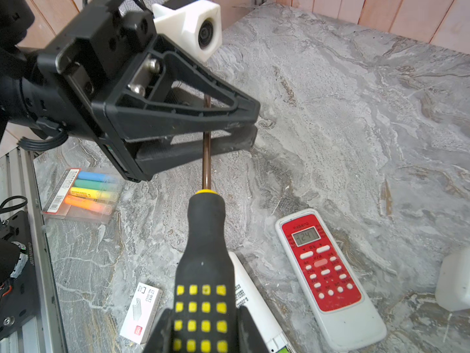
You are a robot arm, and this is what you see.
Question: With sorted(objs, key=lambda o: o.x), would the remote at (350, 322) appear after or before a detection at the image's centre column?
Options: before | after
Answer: after

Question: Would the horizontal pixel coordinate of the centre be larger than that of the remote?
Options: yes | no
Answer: no

